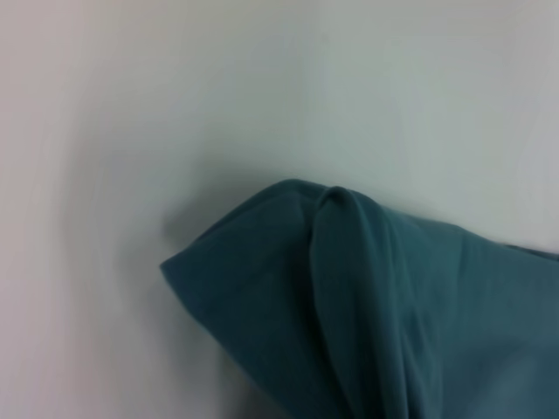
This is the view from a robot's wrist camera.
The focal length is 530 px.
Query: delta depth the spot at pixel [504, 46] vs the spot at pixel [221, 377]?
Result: 21 centimeters
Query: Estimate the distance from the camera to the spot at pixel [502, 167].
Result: 40 centimeters
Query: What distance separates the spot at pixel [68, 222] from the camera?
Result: 18 centimeters
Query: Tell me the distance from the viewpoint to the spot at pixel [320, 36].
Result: 27 centimeters
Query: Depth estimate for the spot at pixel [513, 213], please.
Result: 40 centimeters
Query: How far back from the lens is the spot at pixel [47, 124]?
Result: 18 centimeters
